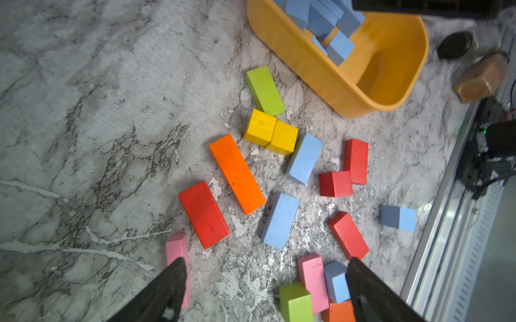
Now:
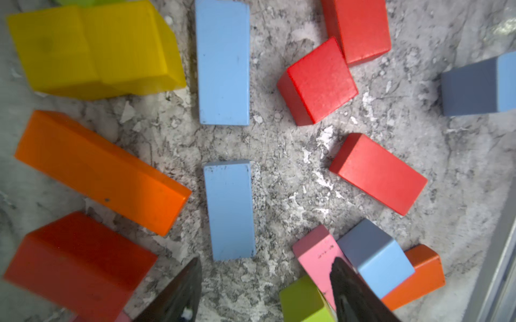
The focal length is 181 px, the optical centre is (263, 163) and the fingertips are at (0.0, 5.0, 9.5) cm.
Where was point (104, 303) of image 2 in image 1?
[213, 233]
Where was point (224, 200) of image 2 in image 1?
[283, 213]
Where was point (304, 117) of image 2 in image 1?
[327, 193]
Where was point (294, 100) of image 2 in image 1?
[327, 184]
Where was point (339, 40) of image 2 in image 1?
[349, 171]
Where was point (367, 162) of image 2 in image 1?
[347, 227]
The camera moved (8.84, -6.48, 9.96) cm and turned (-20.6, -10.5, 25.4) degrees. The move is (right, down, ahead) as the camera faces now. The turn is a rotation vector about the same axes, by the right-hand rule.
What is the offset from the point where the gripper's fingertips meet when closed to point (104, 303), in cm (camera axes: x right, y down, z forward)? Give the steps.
Match in image 1: (213, 233)
Lens distortion: small
With the camera's turn undone = (213, 233) rotated by (20.6, 10.5, -25.4) degrees = (267, 172)
Parallax in x = 267 - 104 = 163 px
Pixels from centre = 267 - 263 = 4 px
Depth = (focal length * move right - pixels from centre * move ahead) / parallax = (181 * 8.84 - 4 * 9.96) / 163 = (1600.04 - 39.84) / 163 = 1560.2 / 163 = 9.6 cm
Right of the camera ≈ -8.5 cm
Down from the camera ≈ 7.0 cm
Offset = (right, down, depth) - fingertips = (-8.5, 7.0, 9.6) - (0.0, 5.0, 9.5) = (-8.5, 2.0, 0.1) cm
Between the fingers? no
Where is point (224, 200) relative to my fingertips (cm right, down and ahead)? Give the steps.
Match in image 1: (283, 213)
Lens distortion: small
With the camera's turn undone = (283, 213) rotated by (20.6, 10.5, -25.4) degrees = (322, 128)
Parallax in x = 322 - 224 = 98 px
Pixels from centre = 322 - 263 = 59 px
Depth = (focal length * move right - pixels from centre * move ahead) / parallax = (181 * 8.84 - 59 * 9.96) / 98 = (1600.04 - 587.64) / 98 = 1012.4 / 98 = 10.3 cm
Right of the camera = (x - centre x) * depth / focal length = (224 - 263) * 10.3 / 181 = -2.2 cm
Down from the camera = (y - centre y) * depth / focal length = (200 - 163) * 10.3 / 181 = 2.1 cm
Offset = (right, down, depth) - fingertips = (-2.2, 2.1, 10.3) - (0.0, 5.0, 9.5) = (-2.2, -2.9, 0.8) cm
Between the fingers? no
